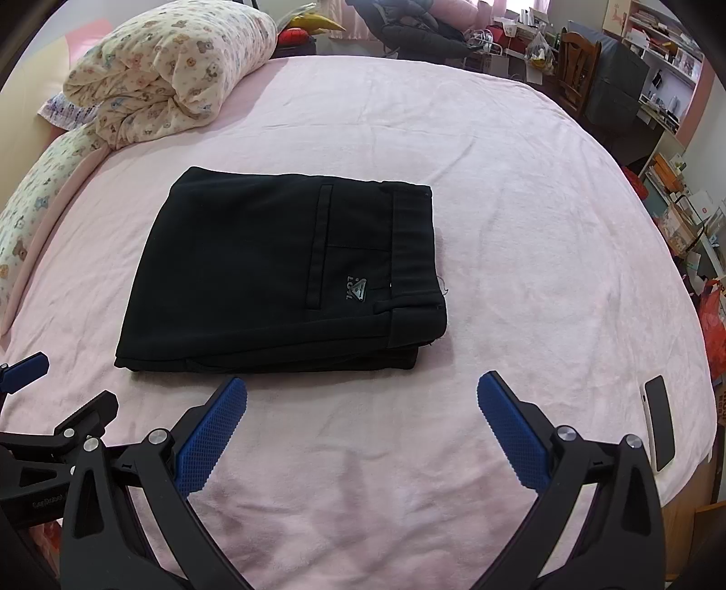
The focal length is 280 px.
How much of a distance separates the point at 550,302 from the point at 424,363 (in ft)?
0.603

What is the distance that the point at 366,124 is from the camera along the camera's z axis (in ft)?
1.555

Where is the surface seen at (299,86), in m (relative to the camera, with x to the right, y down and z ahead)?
(-0.173, -0.576, 0.591)

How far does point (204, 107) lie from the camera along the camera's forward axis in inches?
16.81

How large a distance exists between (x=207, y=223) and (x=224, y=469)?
0.241m

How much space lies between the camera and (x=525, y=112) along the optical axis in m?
0.605

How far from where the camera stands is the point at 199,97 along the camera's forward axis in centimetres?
39.9

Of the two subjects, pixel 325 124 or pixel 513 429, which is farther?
pixel 325 124

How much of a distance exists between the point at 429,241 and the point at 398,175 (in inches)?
7.13

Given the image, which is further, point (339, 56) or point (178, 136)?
point (339, 56)

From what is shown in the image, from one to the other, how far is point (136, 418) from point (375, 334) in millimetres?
256

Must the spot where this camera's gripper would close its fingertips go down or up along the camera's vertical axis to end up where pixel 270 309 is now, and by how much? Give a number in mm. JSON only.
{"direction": "up", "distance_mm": 27}

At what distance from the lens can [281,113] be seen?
0.499m

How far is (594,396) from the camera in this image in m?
0.225

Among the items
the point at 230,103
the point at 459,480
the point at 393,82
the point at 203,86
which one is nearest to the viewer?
the point at 459,480

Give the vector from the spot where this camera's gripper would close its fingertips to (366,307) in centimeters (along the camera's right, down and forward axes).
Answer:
(0.1, -2.8, 10.2)

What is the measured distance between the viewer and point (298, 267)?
0.247 meters

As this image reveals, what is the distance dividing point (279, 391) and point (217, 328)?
7.7cm

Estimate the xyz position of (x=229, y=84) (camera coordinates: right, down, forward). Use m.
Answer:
(-0.315, -0.503, 0.463)

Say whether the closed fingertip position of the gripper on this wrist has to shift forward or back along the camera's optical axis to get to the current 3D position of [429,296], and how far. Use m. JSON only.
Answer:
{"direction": "forward", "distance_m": 0.091}

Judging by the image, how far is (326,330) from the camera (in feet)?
0.688

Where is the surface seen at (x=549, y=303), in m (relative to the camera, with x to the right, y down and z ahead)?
(0.224, 0.007, 0.286)

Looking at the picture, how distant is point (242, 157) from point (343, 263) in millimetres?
327

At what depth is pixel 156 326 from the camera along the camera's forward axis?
0.691 feet

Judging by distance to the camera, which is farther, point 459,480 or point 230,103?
point 230,103

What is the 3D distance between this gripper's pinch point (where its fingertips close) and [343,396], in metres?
0.115

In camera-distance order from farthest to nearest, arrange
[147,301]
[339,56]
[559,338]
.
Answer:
[339,56]
[559,338]
[147,301]
